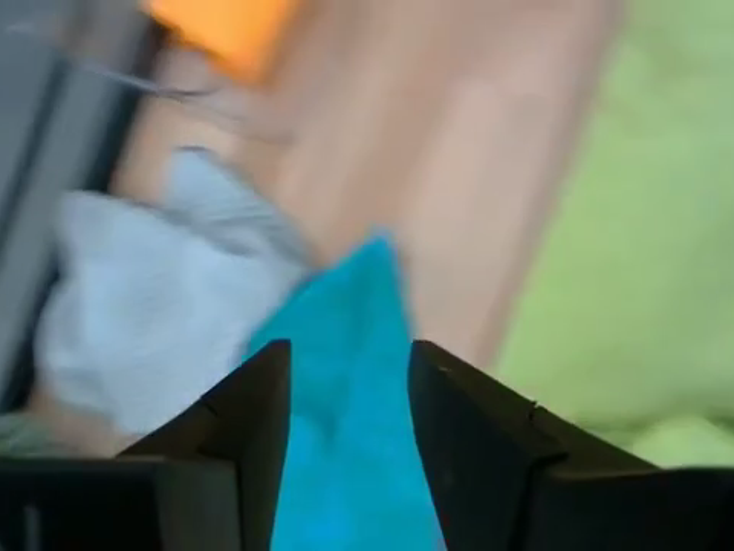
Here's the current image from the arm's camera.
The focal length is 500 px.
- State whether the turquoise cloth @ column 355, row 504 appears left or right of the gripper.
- right
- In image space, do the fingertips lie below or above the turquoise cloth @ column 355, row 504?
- above
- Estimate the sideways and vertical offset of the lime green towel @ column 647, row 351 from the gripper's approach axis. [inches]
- right by 6.8 inches, down by 2.8 inches
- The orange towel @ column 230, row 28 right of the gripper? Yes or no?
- no
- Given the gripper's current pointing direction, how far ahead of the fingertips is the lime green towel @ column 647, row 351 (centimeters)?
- 13.8 centimeters
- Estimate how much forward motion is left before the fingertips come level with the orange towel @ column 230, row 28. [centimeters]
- 27.6 centimeters
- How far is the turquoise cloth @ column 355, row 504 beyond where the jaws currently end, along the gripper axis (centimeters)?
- 13.9 centimeters
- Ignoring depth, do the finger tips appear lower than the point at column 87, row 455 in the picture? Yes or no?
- no
